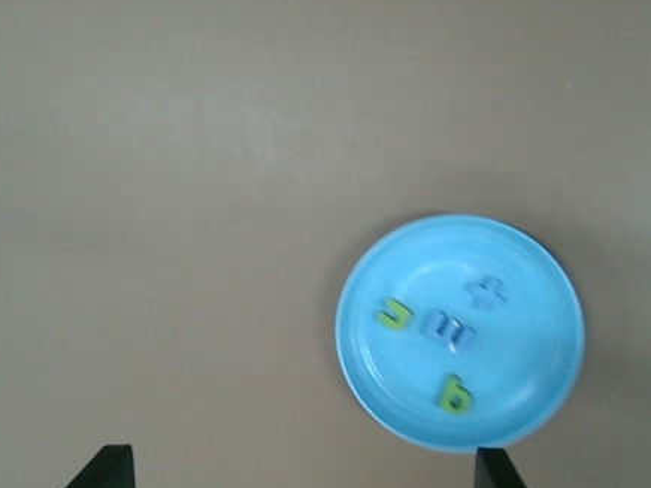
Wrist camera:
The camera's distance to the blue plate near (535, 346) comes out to 479 mm.
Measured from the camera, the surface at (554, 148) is 470 mm away.
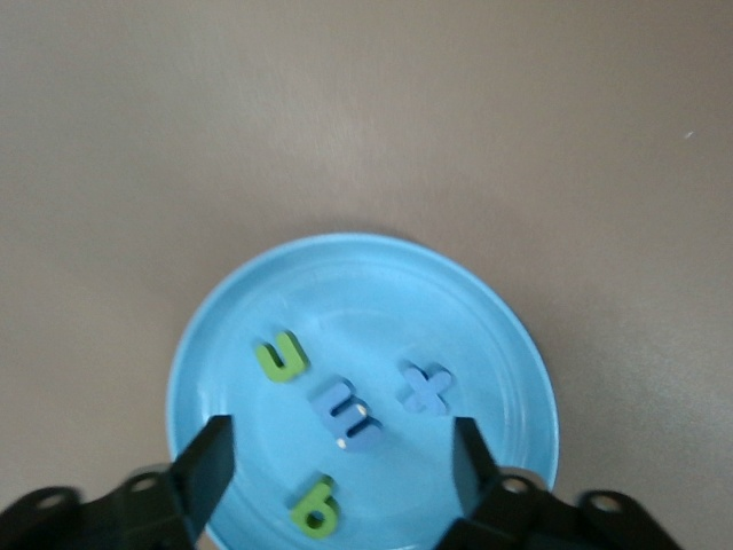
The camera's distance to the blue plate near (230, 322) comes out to 241 mm.
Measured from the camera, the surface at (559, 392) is 234 mm away.
